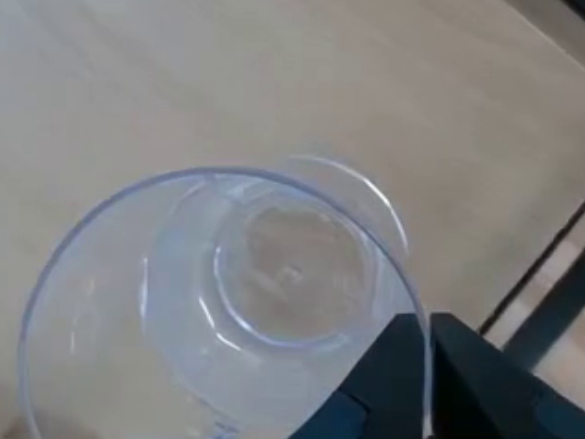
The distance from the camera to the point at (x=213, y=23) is 7.3 inches.
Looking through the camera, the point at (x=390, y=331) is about 3.7 inches away.
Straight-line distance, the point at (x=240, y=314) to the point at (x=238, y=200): 1.4 inches.
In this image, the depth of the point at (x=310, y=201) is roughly 7.3 inches.
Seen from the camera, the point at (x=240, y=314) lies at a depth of 7.3 inches.
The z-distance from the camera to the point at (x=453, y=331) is 3.7 inches.
